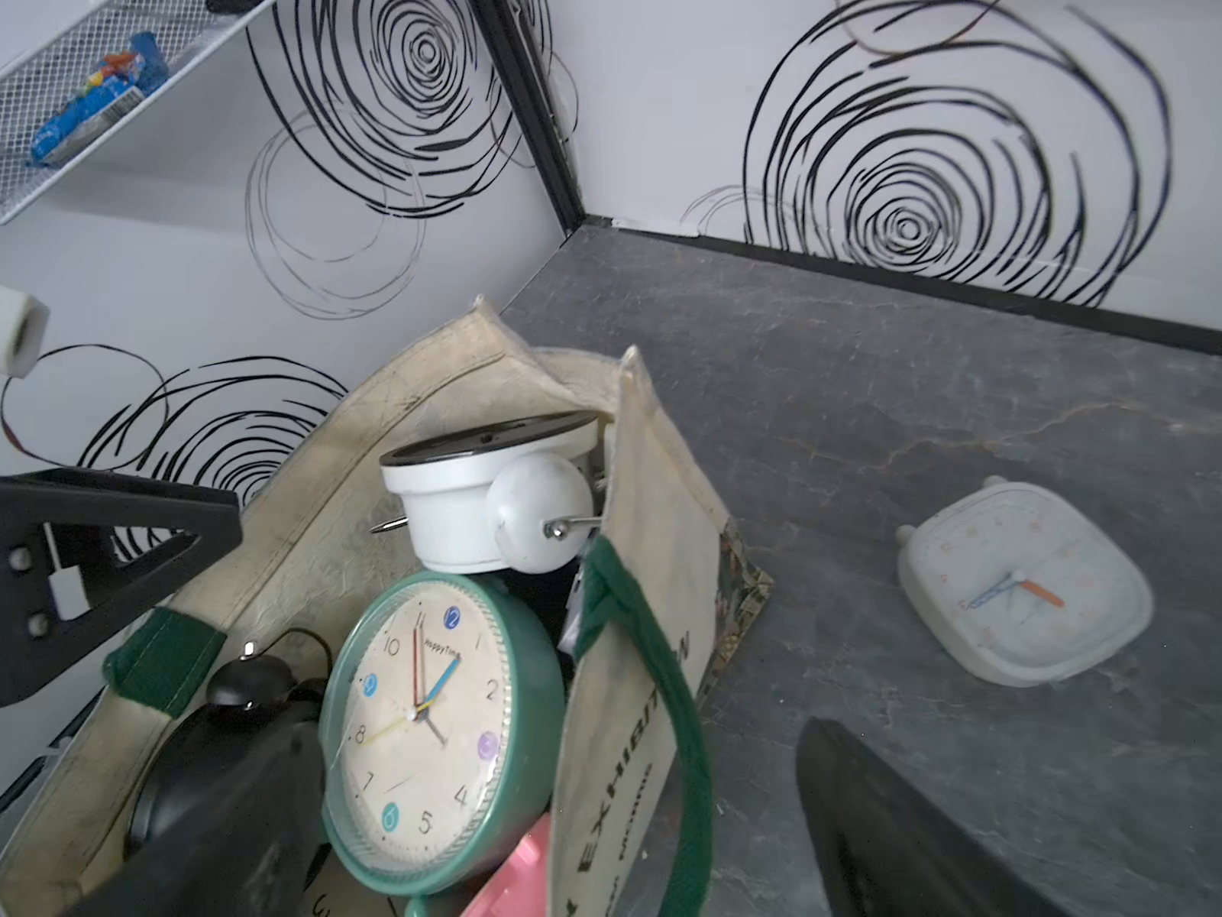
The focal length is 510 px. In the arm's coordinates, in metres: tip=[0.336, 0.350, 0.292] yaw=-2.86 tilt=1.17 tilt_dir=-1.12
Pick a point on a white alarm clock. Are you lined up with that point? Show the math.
White alarm clock: at (1029, 594)
Where the gripper would land if lowered vertically: (742, 851)
Error right in the picture ≈ 0.175 m
Error up in the picture ≈ 0.099 m
Picture right, in the arm's axes = (cos(yaw), sin(yaw)) = (cos(-2.86), sin(-2.86)) = (-0.961, -0.278)
Picture up, in the arm's axes = (-sin(yaw), cos(yaw)) = (0.278, -0.961)
Move = error right * picture right + error up * picture up = 0.175 * (-0.961, -0.278) + 0.099 * (0.278, -0.961) = (-0.141, -0.144) m
Target = tip + move = (0.336, 0.350) + (-0.141, -0.144) = (0.195, 0.206) m
Length of the move = sqrt((-0.141)^2 + (-0.144)^2) = 0.202 m
Lined up (within 0.02 m)? 0.202 >= 0.02, so no
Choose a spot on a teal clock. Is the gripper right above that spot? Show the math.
Teal clock: at (444, 698)
Where the gripper would land if lowered vertically: (742, 851)
Error right in the picture ≈ -0.102 m
Error up in the picture ≈ 0.045 m
Picture right, in the arm's axes = (cos(yaw), sin(yaw)) = (cos(-2.86), sin(-2.86)) = (-0.961, -0.278)
Picture up, in the arm's axes = (-sin(yaw), cos(yaw)) = (0.278, -0.961)
Move = error right * picture right + error up * picture up = -0.102 * (-0.961, -0.278) + 0.045 * (0.278, -0.961) = (0.111, -0.015) m
Target = tip + move = (0.336, 0.350) + (0.111, -0.015) = (0.447, 0.335) m
Length of the move = sqrt(0.111^2 + (-0.015)^2) = 0.112 m
Lined up (within 0.02 m)? 0.112 >= 0.02, so no
